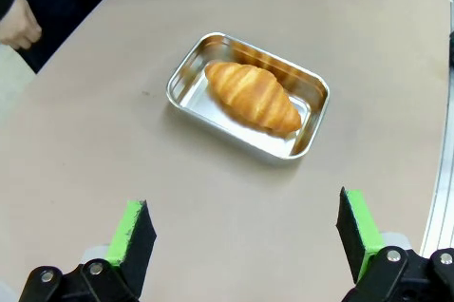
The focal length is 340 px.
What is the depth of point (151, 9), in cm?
53.8
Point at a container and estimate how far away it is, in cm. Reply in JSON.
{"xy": [308, 90], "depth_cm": 47.1}
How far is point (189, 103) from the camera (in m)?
0.463
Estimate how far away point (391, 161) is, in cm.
46.4
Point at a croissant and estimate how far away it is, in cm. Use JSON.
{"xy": [253, 95], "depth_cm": 43.5}
